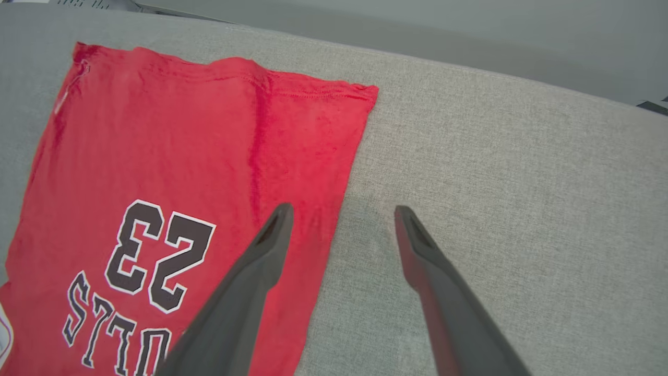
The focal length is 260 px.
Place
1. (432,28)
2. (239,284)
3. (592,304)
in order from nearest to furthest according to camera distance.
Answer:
(239,284), (592,304), (432,28)

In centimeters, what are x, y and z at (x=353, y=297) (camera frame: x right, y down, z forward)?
(1.5, 8.6, 19.8)

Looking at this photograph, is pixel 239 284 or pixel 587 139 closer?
pixel 239 284

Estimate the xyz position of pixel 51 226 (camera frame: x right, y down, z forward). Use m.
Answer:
(-0.261, 0.037, 0.225)

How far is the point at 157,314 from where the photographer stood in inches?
8.16

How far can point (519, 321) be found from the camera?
0.618ft

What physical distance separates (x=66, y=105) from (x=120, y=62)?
2.69 inches

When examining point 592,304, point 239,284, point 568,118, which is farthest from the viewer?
point 568,118

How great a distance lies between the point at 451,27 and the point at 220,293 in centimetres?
43.4

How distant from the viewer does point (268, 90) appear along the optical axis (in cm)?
23.2

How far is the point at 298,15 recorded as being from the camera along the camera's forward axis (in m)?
0.390

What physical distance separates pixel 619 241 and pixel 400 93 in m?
0.212

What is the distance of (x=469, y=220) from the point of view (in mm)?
200

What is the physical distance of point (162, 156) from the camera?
0.223 metres

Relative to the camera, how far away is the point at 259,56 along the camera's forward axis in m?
0.242

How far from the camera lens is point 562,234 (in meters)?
0.195

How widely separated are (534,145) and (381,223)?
143 mm

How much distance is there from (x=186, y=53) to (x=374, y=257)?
261 millimetres

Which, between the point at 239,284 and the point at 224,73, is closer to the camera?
the point at 239,284

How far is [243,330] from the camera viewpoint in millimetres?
60

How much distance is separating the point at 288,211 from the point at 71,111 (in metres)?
0.289

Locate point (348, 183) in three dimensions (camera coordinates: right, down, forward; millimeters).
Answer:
(13, -2, 211)
